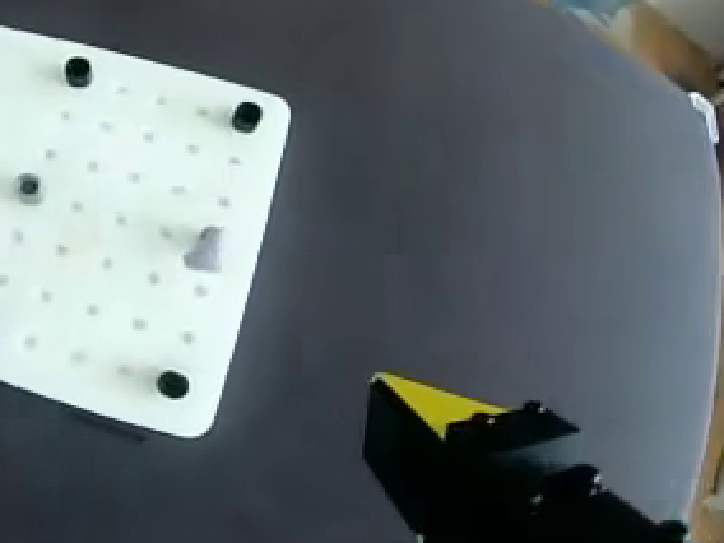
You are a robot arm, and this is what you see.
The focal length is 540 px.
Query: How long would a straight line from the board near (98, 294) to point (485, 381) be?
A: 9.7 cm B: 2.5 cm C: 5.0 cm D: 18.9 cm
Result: D: 18.9 cm
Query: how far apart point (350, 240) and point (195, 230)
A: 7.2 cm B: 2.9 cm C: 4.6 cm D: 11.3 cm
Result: A: 7.2 cm
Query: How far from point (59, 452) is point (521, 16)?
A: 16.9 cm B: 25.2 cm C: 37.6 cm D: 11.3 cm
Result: C: 37.6 cm
